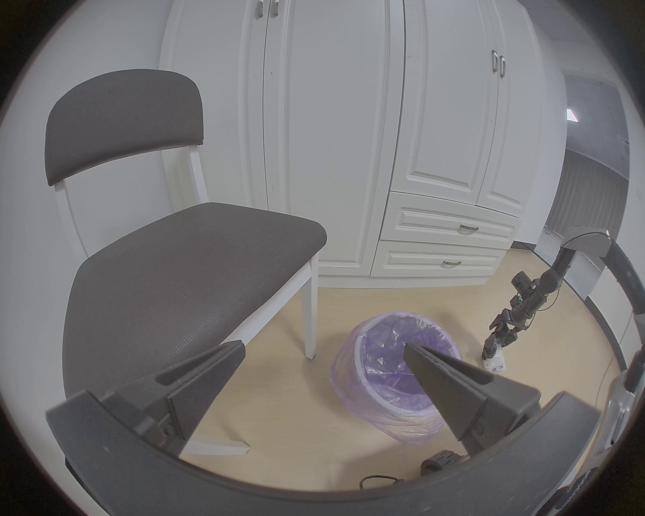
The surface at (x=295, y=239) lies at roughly 23.4 centimeters from the camera.
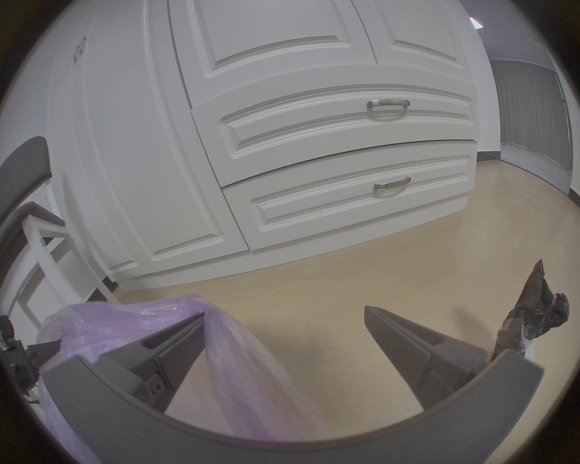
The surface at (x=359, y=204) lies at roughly 36.9 centimeters from the camera.
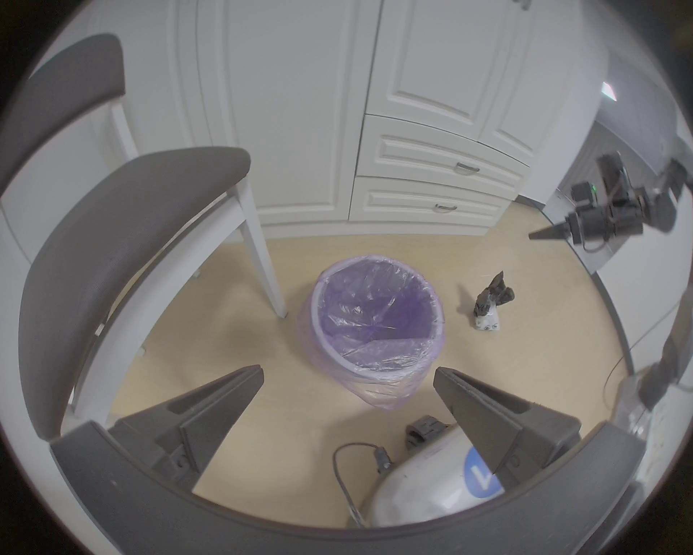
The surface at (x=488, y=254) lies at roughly 81.5 centimeters from the camera.
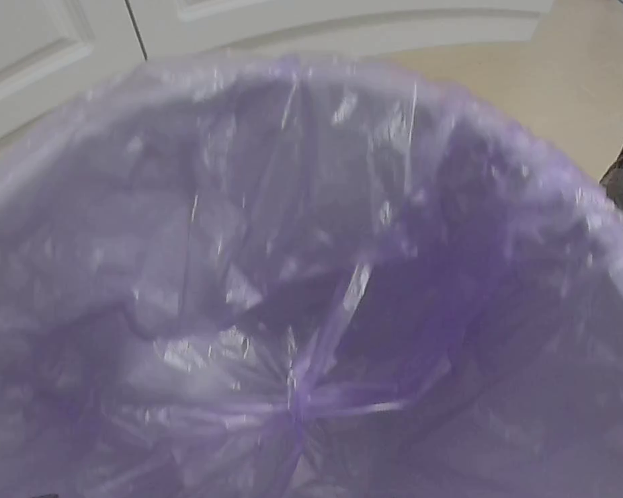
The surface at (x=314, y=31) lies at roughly 48.1 centimeters from the camera.
